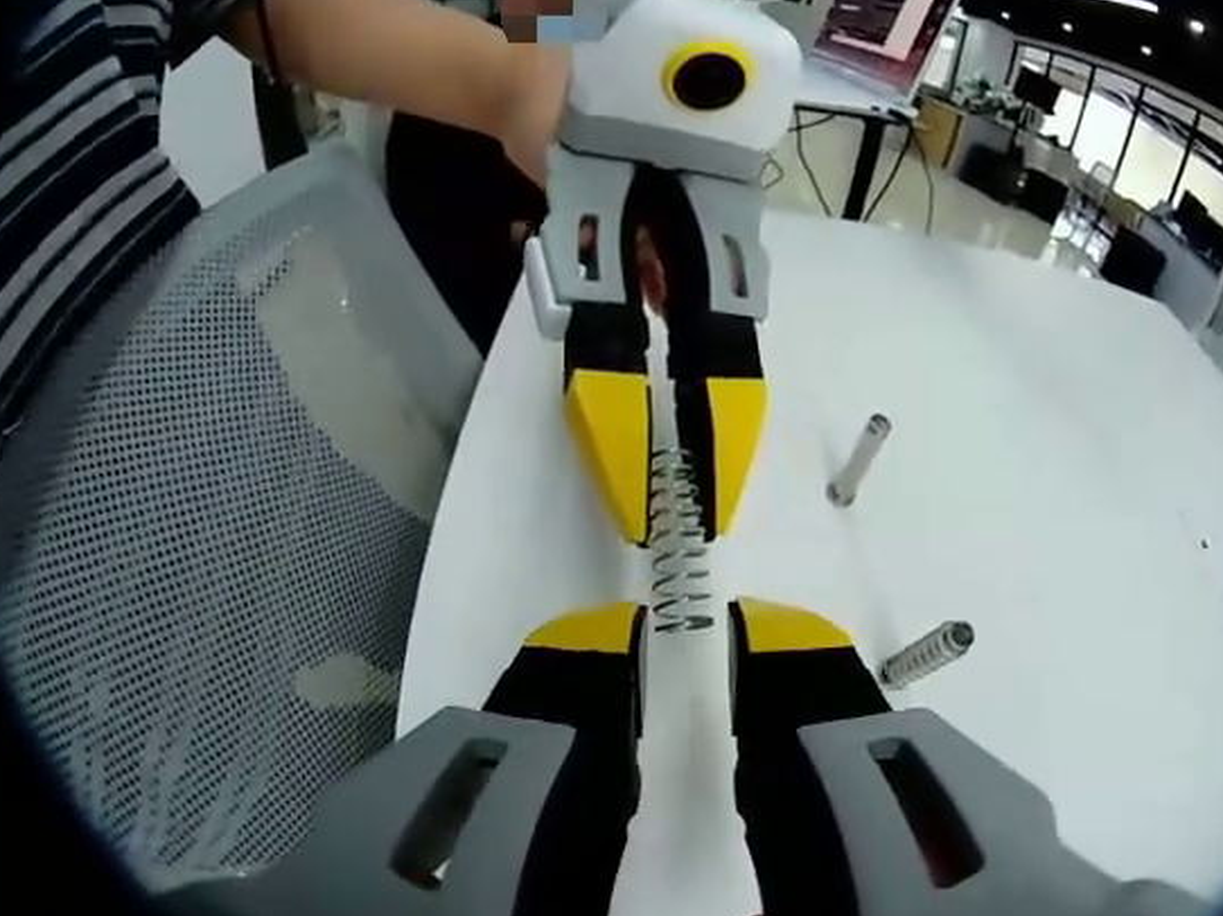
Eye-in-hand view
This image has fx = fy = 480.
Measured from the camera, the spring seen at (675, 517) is 12.7 centimeters away.
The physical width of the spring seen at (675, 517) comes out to 1.5 centimeters.
